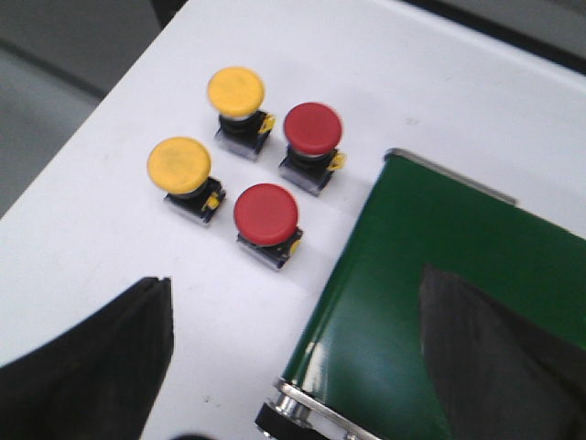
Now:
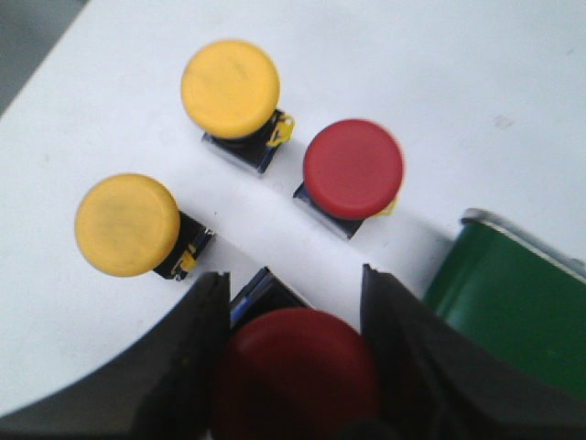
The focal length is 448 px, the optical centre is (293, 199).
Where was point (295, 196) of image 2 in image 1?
[280, 166]
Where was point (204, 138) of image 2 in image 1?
[218, 133]
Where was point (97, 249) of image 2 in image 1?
[163, 177]
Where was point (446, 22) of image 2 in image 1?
[371, 63]
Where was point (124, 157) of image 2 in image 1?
hidden
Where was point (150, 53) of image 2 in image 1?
[178, 90]
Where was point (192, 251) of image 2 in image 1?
[215, 196]
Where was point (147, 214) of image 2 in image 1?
[192, 156]
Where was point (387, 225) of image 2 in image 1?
[342, 188]
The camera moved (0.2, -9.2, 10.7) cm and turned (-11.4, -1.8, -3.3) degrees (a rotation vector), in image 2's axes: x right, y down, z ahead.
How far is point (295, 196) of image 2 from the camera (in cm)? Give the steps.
Match in image 1: (280, 166)
Lens distortion: small
With the camera's turn undone = (280, 166) rotated by (11.4, 1.8, 3.3) degrees = (299, 74)
Disparity in y = 74 - 196 = -122 px
Pixels from centre = 74 - 199 = -125 px
Depth = (focal length * move down - pixels from centre * move ahead) / disparity = (448 * (-9.2) - (-125) * 10.7) / (-122) = (-4121.6 - (-1337.5)) / (-122) = -2784.1 / (-122) = 22.8 cm
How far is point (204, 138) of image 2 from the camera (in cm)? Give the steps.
Match in image 1: (218, 133)
Lens distortion: small
With the camera's turn undone = (218, 133) rotated by (11.4, 1.8, 3.3) degrees = (236, 34)
Disparity in y = 34 - 138 = -104 px
Pixels from centre = 34 - 199 = -165 px
Depth = (focal length * move down - pixels from centre * move ahead) / disparity = (448 * (-9.2) - (-165) * 10.7) / (-104) = (-4121.6 - (-1765.5)) / (-104) = -2356.1 / (-104) = 22.7 cm
